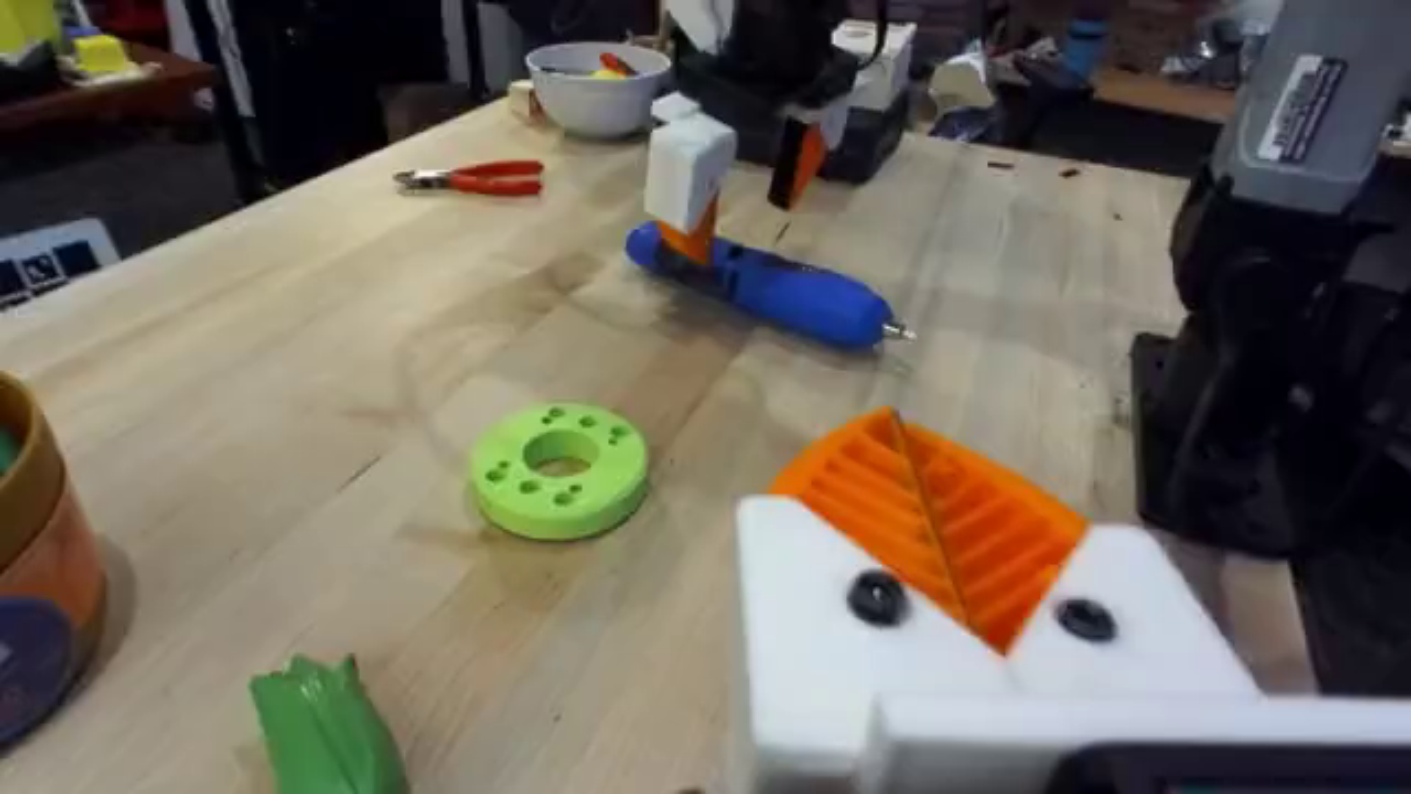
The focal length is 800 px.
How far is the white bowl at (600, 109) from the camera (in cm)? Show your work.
Real size ≈ 12.4 cm
Edges: (536, 90), (658, 90)
Apparent size = 658 - 536 = 122 px
Distance from the camera = focal length * real size / apparent size = 800 * 12.4 / 122 = 81.3 cm
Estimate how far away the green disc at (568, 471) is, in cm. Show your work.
Real size ≈ 8.7 cm
Edges: (468, 471), (644, 471)
Apparent size = 644 - 468 = 176 px
Distance from the camera = focal length * real size / apparent size = 800 * 8.7 / 176 = 39.5 cm
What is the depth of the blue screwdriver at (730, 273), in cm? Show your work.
Real size ≈ 22.0 cm
Edges: (627, 239), (913, 335)
Apparent size = sqrt((913 - 627)^2 + (335 - 239)^2) = 302 px
Distance from the camera = focal length * real size / apparent size = 800 * 22.0 / 302 = 58.3 cm
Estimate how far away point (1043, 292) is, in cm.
62.3
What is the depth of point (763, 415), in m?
0.476
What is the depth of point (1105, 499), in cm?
43.2
